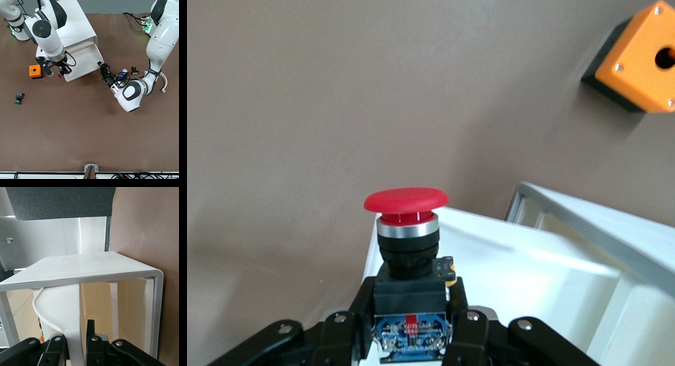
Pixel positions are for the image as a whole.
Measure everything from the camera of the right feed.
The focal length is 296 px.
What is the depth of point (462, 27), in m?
0.335
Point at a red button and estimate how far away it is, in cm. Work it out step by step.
Location: (406, 201)
Edges: (366, 208), (445, 205)
Apparent span = √((445 - 366)² + (208 - 205)²) = 79 px
True span ≈ 3.6 cm
Depth = focal length · true span / apparent span = 296 · 3.6 / 79 = 13.5 cm
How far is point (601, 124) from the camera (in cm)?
35.3
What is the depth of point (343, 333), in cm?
10.6
